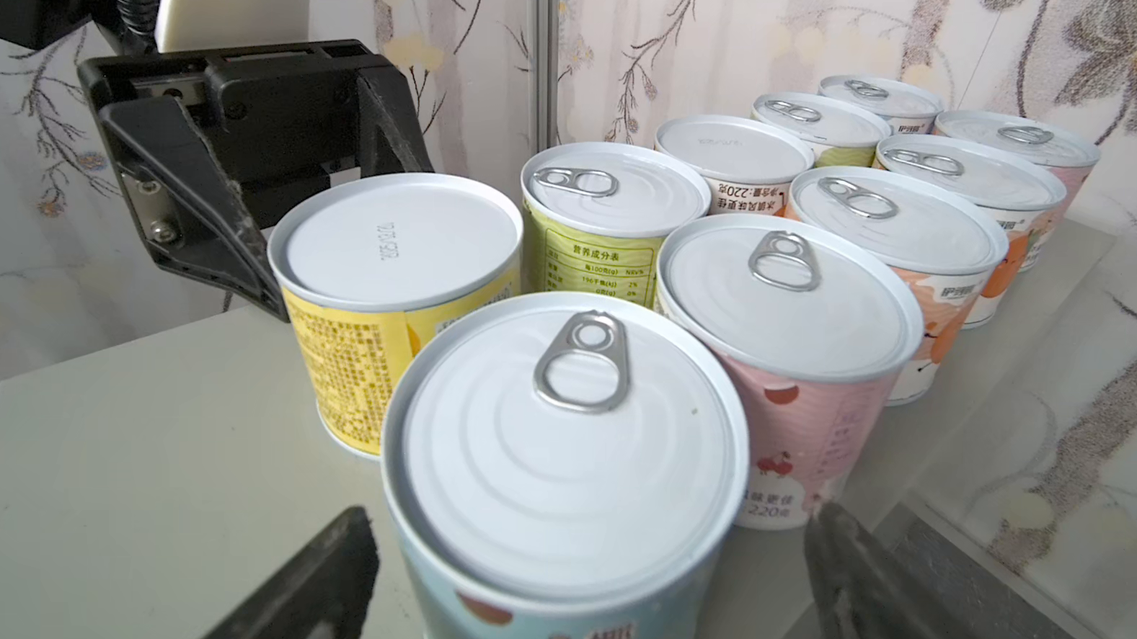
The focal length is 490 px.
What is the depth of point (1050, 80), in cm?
39.9
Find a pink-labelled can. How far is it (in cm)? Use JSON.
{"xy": [804, 314], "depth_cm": 13.8}
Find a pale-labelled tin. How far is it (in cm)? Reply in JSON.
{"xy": [568, 434], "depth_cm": 10.2}
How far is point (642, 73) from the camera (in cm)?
72.1
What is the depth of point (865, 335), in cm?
13.2
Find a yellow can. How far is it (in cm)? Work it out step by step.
Pixel: (395, 251)
Edges: (306, 364), (466, 178)
Apparent size = √((466 − 306)² + (364 − 178)²) = 245 px
Real size ≈ 7.8 cm
Distance = focal length × real size ÷ apparent size = 490 × 7.8 ÷ 245 = 15.6 cm
